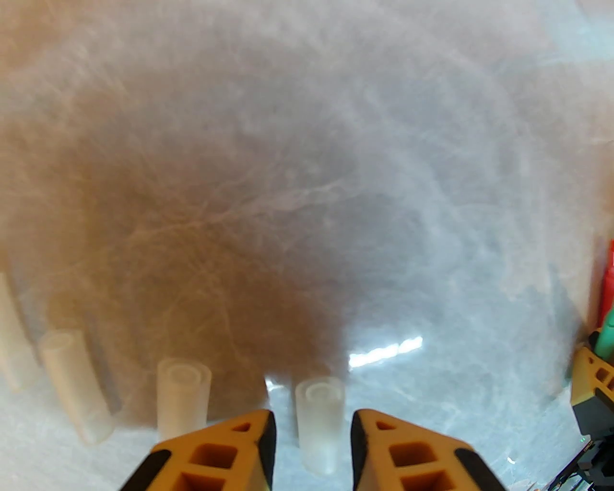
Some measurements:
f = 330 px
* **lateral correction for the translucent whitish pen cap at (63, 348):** Left
